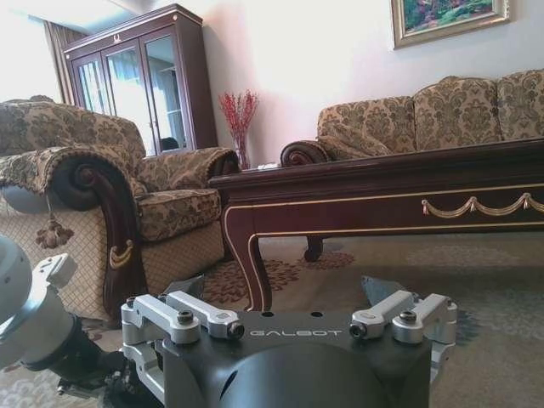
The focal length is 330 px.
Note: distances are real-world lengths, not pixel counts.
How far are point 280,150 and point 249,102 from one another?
55.1 centimetres

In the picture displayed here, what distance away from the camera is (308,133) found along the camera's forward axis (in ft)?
10.332

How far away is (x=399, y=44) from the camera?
271.5 centimetres

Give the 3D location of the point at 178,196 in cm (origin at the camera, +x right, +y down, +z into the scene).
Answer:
(-39.5, -4.2, 148.4)

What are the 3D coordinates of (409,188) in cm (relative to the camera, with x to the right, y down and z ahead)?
(37.4, -4.8, 87.5)

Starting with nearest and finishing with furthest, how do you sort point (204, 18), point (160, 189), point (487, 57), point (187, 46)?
1. point (160, 189)
2. point (487, 57)
3. point (187, 46)
4. point (204, 18)

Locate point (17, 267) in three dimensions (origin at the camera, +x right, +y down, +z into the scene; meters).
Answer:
(-0.235, 0.058, 0.310)

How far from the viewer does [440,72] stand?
8.676ft

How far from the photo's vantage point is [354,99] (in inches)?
115.55

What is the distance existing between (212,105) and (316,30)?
1248 mm

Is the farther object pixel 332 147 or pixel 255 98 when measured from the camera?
pixel 255 98

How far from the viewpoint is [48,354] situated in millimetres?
348

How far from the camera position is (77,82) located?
3630mm

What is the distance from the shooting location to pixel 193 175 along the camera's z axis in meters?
1.828

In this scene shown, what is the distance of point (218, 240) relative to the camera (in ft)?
6.064

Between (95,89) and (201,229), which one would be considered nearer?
(201,229)

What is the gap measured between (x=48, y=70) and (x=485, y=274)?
421.5 cm

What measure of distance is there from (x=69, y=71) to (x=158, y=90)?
1.202 meters

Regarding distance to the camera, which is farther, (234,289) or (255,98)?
(255,98)

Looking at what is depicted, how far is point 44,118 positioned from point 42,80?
235.8cm

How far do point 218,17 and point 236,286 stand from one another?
289.7 cm

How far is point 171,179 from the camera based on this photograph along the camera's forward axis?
1929mm

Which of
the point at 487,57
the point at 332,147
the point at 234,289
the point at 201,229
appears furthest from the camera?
the point at 487,57
